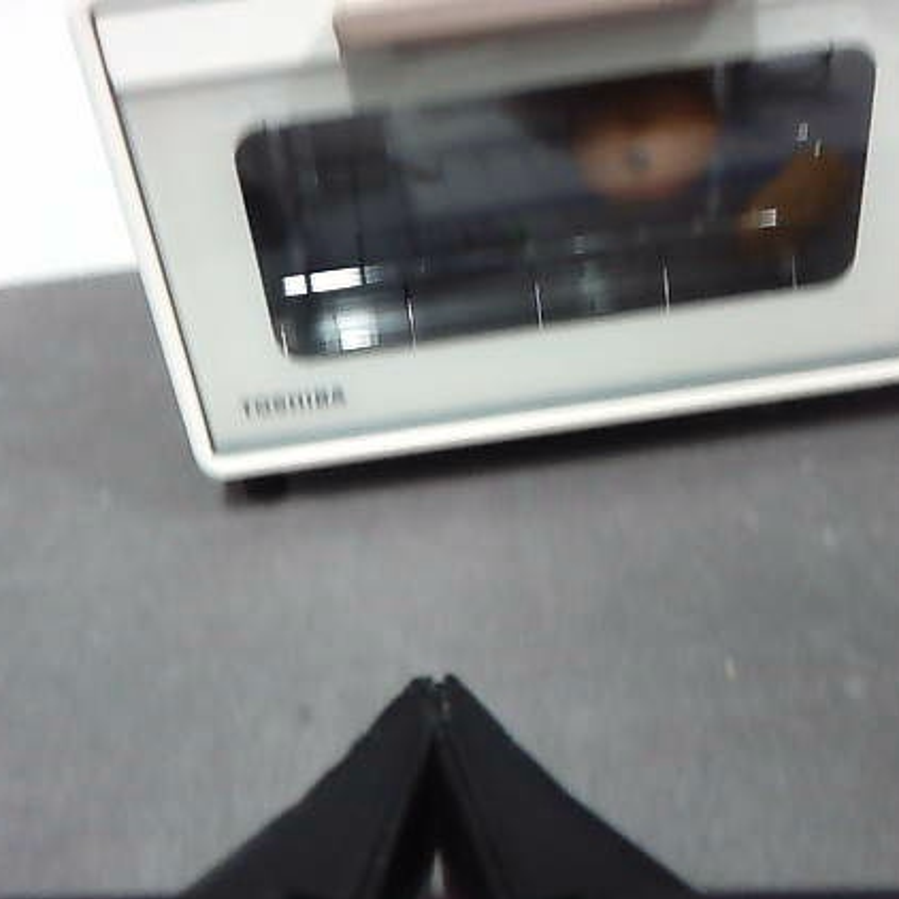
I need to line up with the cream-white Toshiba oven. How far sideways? Maybe 3.2 inches right.
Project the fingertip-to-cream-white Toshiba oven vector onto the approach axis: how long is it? Approximately 10.5 inches.
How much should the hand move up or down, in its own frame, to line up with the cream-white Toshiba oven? Shift 1.9 inches up to line up.
